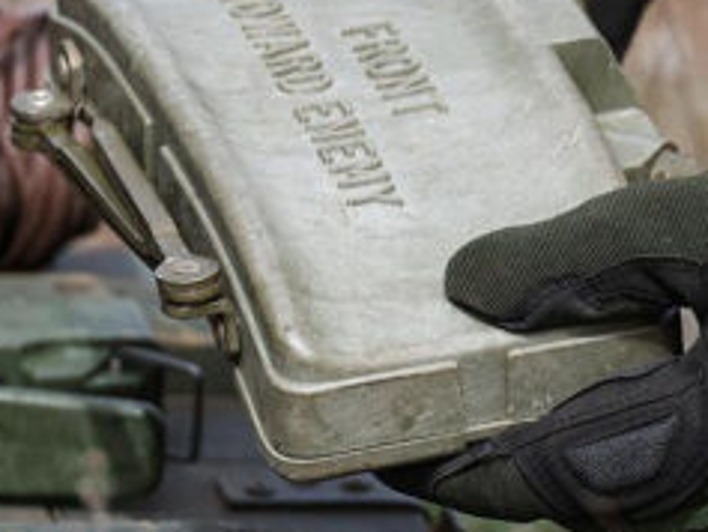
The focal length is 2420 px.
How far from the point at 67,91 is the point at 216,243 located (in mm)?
405

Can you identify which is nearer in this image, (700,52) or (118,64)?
(118,64)

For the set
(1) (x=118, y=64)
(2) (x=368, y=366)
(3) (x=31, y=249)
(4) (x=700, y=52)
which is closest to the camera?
(2) (x=368, y=366)

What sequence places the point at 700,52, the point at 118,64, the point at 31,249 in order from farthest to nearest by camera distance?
the point at 700,52 > the point at 31,249 > the point at 118,64

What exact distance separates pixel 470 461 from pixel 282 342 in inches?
6.9

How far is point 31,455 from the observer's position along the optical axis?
2.49 metres

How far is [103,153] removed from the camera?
7.28 ft

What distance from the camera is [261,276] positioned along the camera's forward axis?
75.2 inches

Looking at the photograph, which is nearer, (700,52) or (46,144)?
(46,144)

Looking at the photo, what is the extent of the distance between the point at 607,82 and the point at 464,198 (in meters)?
0.28

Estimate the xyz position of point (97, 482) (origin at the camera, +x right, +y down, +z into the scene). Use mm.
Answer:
(-263, 222, 2500)

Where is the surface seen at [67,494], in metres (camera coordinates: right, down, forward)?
(-0.29, 0.23, 2.51)

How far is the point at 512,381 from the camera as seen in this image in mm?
1878

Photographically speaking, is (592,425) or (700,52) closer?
(592,425)

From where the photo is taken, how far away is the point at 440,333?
1.87 m

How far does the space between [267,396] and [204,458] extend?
0.81m

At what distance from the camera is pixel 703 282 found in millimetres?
1866

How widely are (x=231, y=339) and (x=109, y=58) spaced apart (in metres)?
0.37

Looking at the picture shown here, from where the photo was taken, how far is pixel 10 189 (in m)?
3.01

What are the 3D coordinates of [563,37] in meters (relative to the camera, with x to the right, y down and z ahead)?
(0.19, -0.21, 2.22)

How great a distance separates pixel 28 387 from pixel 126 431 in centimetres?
14

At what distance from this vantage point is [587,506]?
1860 millimetres

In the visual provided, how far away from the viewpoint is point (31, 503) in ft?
8.26
